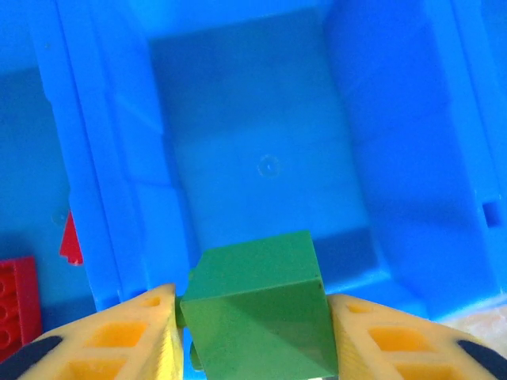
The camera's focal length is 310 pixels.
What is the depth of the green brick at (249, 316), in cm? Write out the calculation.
Real span ≈ 3.6 cm
Edges: (190, 329), (326, 301)
Span in pixels = √((326 - 190)² + (329 - 301)²) = 139 px
Depth = focal length · real span / span in pixels = 310 · 3.6 / 139 = 8.0 cm
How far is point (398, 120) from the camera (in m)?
0.163
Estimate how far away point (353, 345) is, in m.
0.065
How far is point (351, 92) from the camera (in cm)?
21.2
